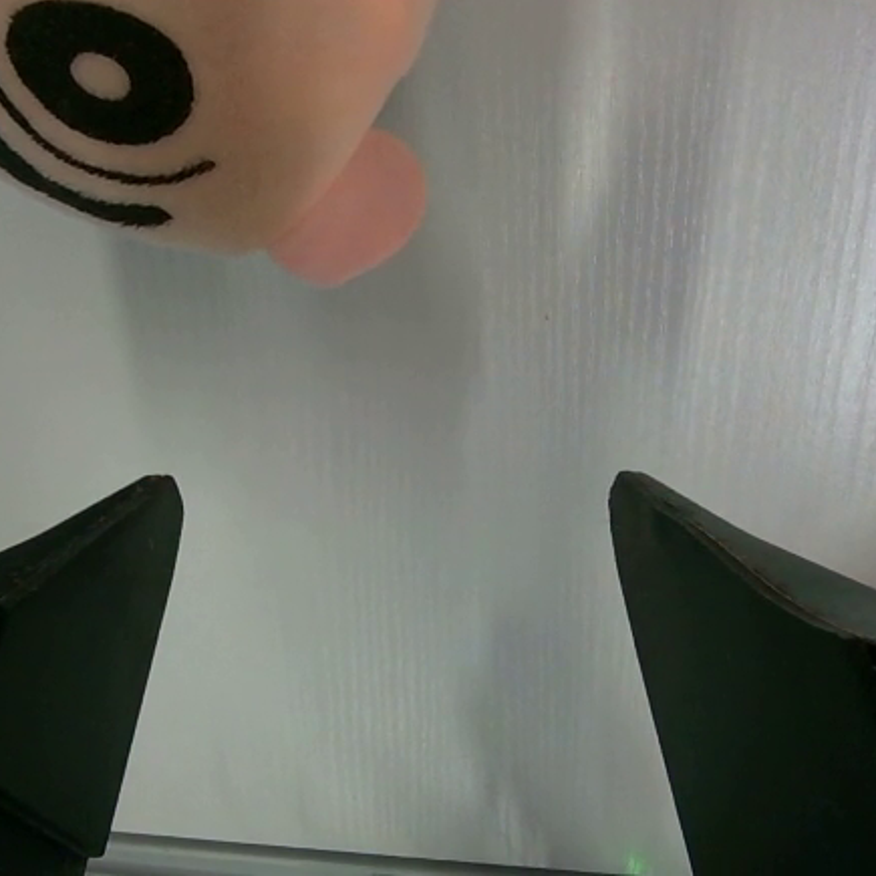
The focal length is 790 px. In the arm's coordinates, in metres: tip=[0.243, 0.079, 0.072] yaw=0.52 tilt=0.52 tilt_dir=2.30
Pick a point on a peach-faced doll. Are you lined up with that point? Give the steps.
Peach-faced doll: at (135, 49)
Where the gripper would land: (422, 388)
Offset right in the picture ≈ -0.027 m
Offset up in the picture ≈ 0.077 m
Picture right, in the arm's axes = (cos(yaw), sin(yaw)) = (cos(0.52), sin(0.52)) = (0.868, 0.497)
Picture up, in the arm's axes = (-sin(yaw), cos(yaw)) = (-0.497, 0.868)
Move = offset right × picture right + offset up × picture up = -0.027 × (0.868, 0.497) + 0.077 × (-0.497, 0.868) = (-0.062, 0.053) m
Target = tip + move = (0.243, 0.079) + (-0.062, 0.053) = (0.181, 0.132) m
Length of the move = √((-0.062)² + 0.053²) = 0.082 m
Lined up (within 0.02 m)? 0.082 ≥ 0.02, so no
